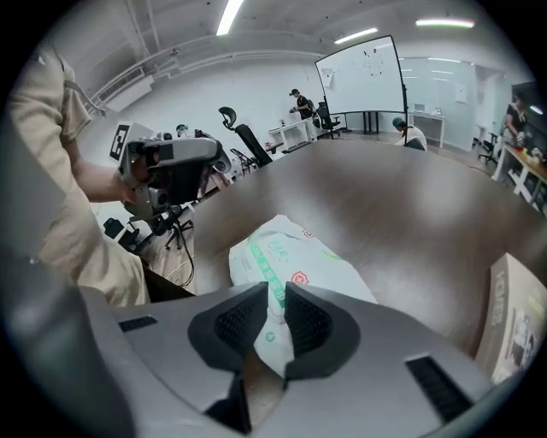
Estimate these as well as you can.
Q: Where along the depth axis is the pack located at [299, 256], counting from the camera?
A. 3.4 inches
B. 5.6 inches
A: B
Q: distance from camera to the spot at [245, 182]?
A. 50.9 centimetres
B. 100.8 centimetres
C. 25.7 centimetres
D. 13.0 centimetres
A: A
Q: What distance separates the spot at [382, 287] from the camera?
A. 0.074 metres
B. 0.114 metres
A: B
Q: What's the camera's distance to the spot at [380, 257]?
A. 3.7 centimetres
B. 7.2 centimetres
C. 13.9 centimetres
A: C
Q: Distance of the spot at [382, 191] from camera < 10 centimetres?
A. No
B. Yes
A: A
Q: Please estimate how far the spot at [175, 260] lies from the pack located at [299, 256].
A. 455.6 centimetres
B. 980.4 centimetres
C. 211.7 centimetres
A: C
